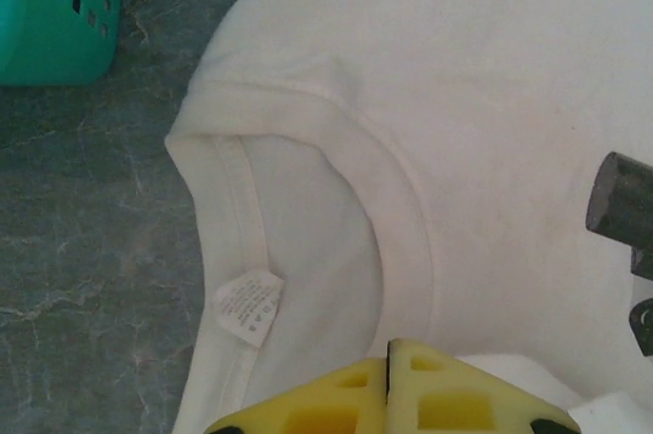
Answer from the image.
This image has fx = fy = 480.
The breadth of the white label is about 0.027 metres.
